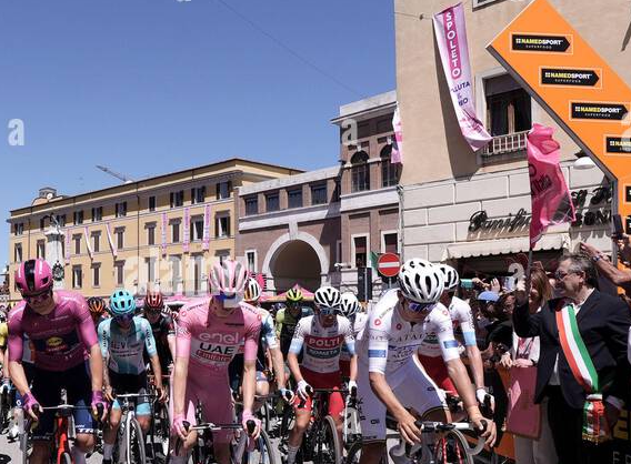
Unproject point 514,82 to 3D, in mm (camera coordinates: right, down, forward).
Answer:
(4609, -3448, 18957)

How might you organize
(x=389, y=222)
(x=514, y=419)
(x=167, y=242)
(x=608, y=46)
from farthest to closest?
(x=167, y=242), (x=389, y=222), (x=608, y=46), (x=514, y=419)

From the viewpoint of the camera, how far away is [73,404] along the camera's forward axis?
17.2 ft

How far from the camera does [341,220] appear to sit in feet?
143

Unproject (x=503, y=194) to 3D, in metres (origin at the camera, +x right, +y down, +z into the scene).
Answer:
(4.38, -0.76, 18.51)

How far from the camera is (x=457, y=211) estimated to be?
63.2ft

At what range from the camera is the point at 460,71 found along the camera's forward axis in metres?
19.4

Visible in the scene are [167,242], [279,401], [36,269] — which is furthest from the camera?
[167,242]

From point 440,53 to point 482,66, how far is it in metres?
1.17

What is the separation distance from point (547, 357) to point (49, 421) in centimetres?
417

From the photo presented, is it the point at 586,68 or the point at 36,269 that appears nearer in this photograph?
the point at 36,269

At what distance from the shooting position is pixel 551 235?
17859 mm

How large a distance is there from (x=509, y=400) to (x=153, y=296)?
4671 millimetres

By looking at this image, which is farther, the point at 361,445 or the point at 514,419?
the point at 514,419

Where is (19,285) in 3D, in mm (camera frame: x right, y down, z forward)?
(-2324, 414, 5248)

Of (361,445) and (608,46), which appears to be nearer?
(361,445)

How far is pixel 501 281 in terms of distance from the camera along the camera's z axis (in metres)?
15.3

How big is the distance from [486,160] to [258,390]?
1373 cm

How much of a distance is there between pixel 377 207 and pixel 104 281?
43.1m

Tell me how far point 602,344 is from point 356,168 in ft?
124

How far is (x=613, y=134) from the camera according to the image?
1091cm

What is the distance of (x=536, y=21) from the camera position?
39.4 feet

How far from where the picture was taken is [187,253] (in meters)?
66.5
